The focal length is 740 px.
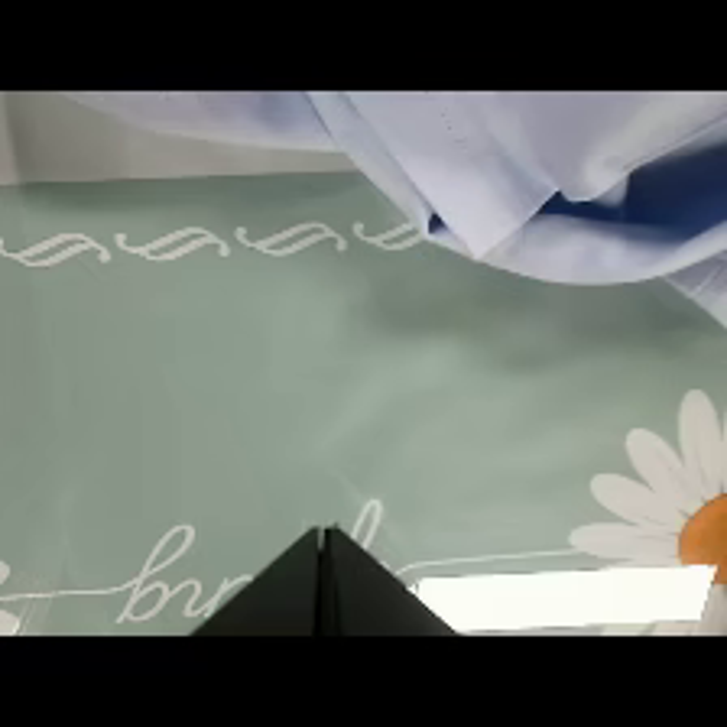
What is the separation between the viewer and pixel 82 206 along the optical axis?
0.752 ft

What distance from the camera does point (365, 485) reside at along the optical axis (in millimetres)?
270

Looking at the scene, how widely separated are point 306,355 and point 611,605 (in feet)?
0.538

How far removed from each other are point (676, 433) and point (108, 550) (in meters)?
0.213

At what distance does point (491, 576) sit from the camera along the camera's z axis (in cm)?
29.0

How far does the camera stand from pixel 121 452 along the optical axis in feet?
0.839

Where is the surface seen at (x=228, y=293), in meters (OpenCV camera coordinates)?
(-0.028, -0.036, 0.242)

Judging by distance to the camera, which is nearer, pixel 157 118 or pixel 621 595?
pixel 157 118

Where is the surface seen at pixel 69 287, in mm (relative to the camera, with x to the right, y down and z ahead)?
(-78, -37, 236)

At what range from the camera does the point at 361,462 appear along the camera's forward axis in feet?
0.877

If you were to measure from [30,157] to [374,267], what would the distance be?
0.111 m

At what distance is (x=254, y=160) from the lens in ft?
0.758

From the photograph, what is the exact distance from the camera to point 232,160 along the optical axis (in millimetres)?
230

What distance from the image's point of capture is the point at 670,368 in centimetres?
26.8

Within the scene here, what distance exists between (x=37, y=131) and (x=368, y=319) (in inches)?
4.59

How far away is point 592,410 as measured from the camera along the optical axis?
27.0 centimetres

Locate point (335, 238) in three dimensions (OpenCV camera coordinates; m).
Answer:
(0.007, -0.053, 0.240)

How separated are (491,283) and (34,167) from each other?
15.0 centimetres

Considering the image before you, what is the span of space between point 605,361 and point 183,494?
15.7 cm
